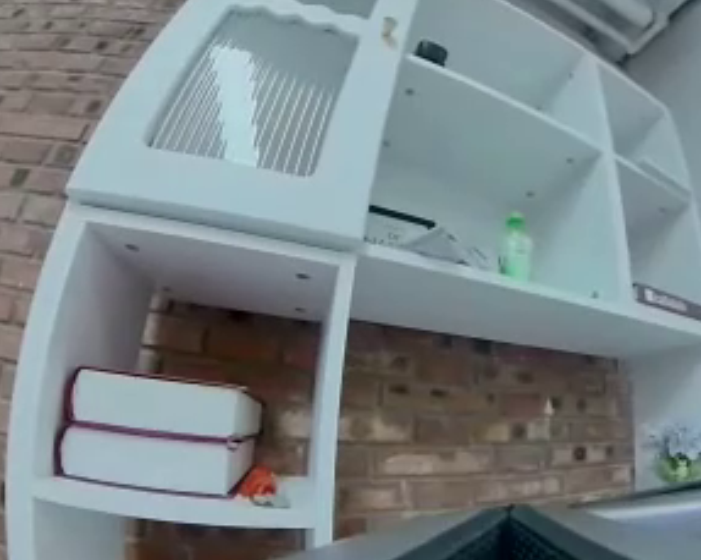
The estimated distance from the surface at 223,174 to the surface at 362,111 is 171 mm.
The camera is separated from the surface at 223,174 by 379 mm.
The surface at 362,277 has a depth from the camera of 447 mm.
The surface at 221,245 has a depth from the camera of 380 mm.
